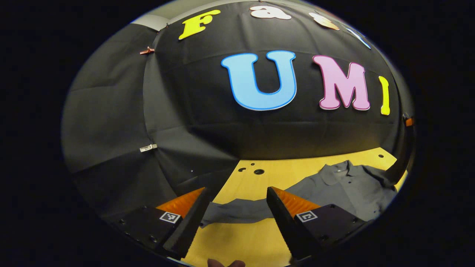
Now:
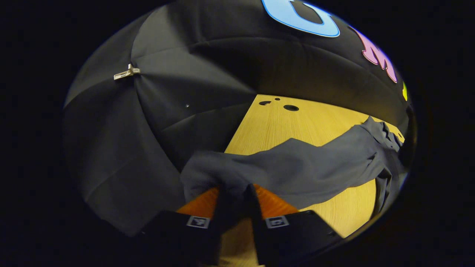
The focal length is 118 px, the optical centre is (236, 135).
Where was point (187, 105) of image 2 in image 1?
[191, 170]
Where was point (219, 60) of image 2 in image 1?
[209, 140]
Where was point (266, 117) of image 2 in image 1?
[238, 182]
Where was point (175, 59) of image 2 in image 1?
[180, 139]
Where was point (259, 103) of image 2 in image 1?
[238, 170]
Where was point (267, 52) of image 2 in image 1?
[239, 134]
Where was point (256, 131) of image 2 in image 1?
[230, 191]
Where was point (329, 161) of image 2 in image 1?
[260, 208]
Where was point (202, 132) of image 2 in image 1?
[202, 187]
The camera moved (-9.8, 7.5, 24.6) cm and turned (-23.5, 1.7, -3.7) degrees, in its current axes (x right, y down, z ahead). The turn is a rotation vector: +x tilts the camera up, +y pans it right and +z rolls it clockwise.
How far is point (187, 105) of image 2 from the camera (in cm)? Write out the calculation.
Match in image 1: (191, 170)
Lens distortion: too large to triangulate
Estimated depth ≈ 40.9 cm
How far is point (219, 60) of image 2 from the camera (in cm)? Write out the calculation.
Match in image 1: (209, 140)
Lens distortion: too large to triangulate
Estimated depth ≈ 35.7 cm
